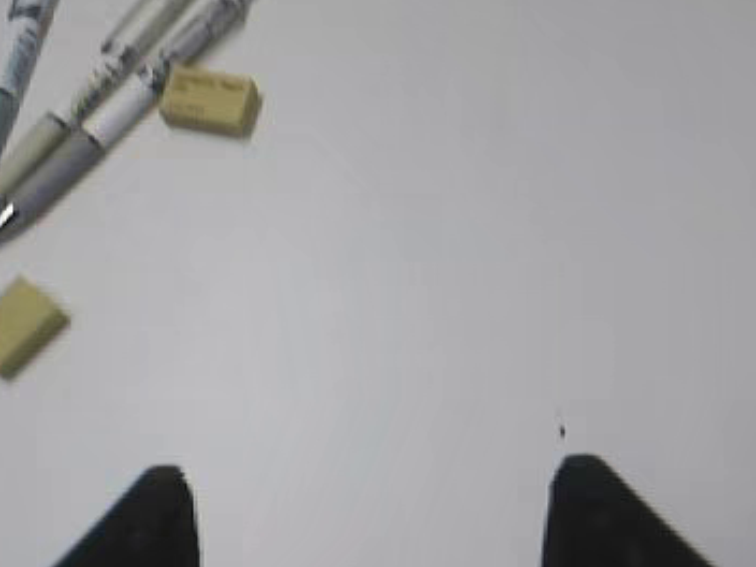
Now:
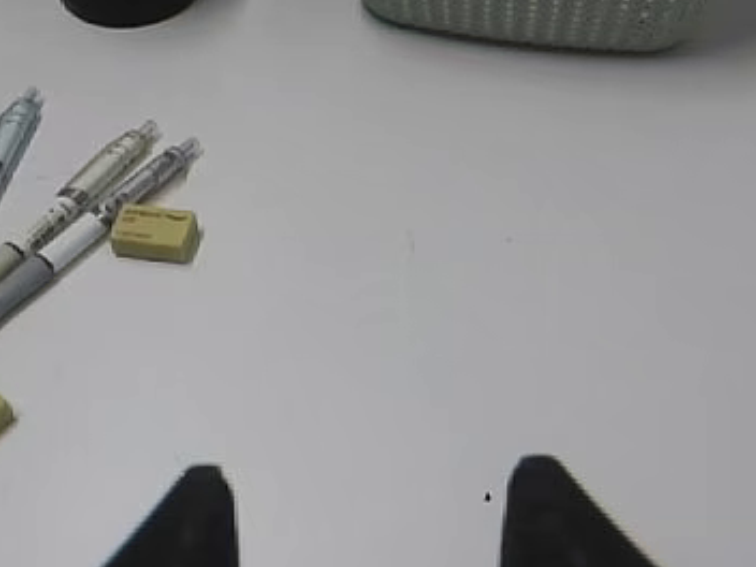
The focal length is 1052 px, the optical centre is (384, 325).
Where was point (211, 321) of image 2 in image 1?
[270, 213]
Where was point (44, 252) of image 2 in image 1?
[88, 126]
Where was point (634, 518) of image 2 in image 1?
[714, 472]
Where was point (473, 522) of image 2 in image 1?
[541, 456]
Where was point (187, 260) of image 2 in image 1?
[246, 134]
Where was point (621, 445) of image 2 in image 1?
[710, 385]
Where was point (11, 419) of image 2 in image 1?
[64, 322]
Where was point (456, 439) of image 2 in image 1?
[529, 369]
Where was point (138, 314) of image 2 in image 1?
[192, 202]
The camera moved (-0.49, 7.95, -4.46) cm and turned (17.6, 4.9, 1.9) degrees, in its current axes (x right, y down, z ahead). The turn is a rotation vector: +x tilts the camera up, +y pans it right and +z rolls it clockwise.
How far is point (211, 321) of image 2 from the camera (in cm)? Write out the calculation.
Match in image 1: (270, 213)
Lens distortion: small
Without the rotation = (270, 213) rotated by (-17.6, -4.9, -1.9) degrees = (176, 546)
Shift in y = 546 − 321 = 225 px
Pixels from centre = 546 − 325 = 221 px
Depth = (focal length × move down − pixels from centre × move ahead) ÷ shift = (1052 × 7.95 − 221 × (-4.46)) ÷ 225 = (8363.4 − (-985.66)) ÷ 225 = 9349.06 ÷ 225 = 41.6 cm
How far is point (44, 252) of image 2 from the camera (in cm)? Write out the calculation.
Match in image 1: (88, 126)
Lens distortion: small
Without the rotation = (88, 126) rotated by (-17.6, -4.9, -1.9) degrees = (-10, 463)
Shift in y = 463 − 252 = 211 px
Pixels from centre = 463 − 325 = 138 px
Depth = (focal length × move down − pixels from centre × move ahead) ÷ shift = (1052 × 7.95 − 138 × (-4.46)) ÷ 211 = (8363.4 − (-615.48)) ÷ 211 = 8978.88 ÷ 211 = 42.6 cm
